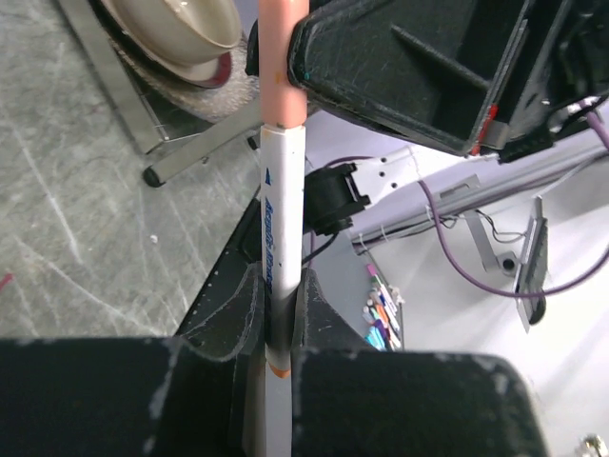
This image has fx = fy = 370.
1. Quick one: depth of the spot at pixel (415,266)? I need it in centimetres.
Depth: 104.7 cm.
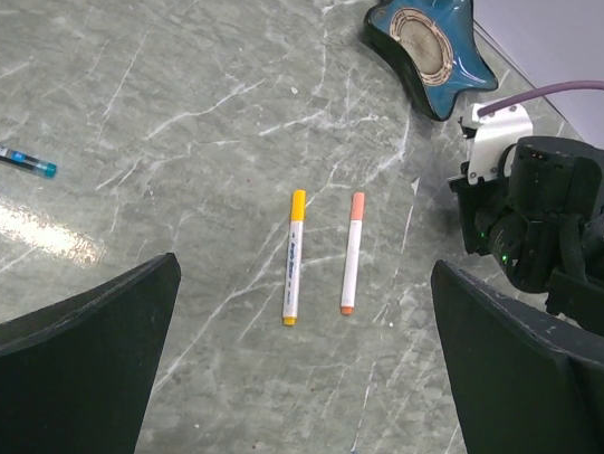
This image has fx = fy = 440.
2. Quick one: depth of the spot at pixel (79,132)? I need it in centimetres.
Depth: 33.1 cm.
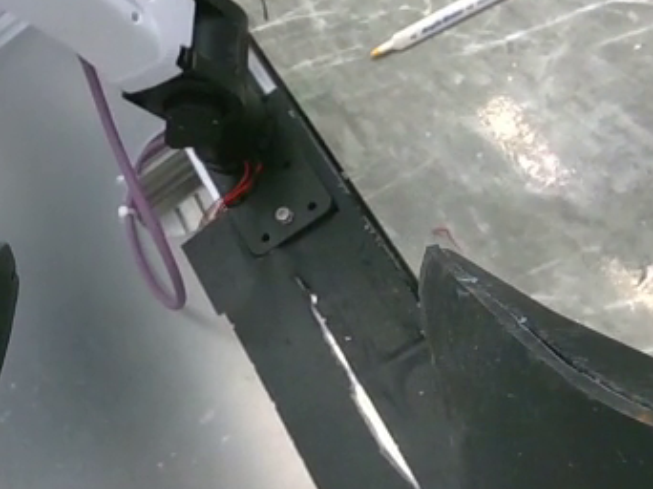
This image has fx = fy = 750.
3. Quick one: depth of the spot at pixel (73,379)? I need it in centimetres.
Depth: 56.1 cm.
